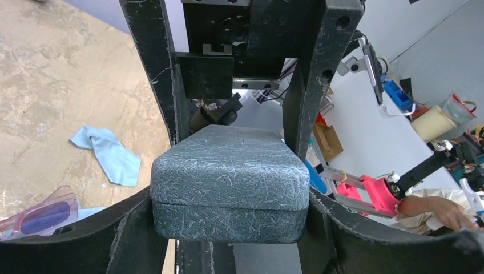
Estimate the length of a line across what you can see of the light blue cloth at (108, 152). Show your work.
True size ≈ 12.6 cm
Opposite edges: (83, 126), (136, 181)
Size in the image = √((136 - 83)² + (181 - 126)²) = 76 px
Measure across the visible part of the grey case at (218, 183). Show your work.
True size ≈ 6.2 cm
Opposite edges: (151, 180), (309, 188)
Size in the image = √((309 - 151)² + (188 - 180)²) = 158 px
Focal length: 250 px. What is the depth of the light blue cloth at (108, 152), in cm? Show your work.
Depth = focal length × true size / size in the image = 250 × 12.6 / 76 = 41.4 cm
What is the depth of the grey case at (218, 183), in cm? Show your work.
Depth = focal length × true size / size in the image = 250 × 6.2 / 158 = 9.8 cm
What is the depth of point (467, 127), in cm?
207.5
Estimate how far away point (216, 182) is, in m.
0.095
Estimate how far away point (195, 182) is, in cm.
9.5
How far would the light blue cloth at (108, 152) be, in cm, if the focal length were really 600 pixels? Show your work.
Depth = focal length × true size / size in the image = 600 × 12.6 / 76 = 99.5 cm
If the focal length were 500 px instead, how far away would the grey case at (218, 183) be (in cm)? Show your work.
Depth = focal length × true size / size in the image = 500 × 6.2 / 158 = 19.6 cm
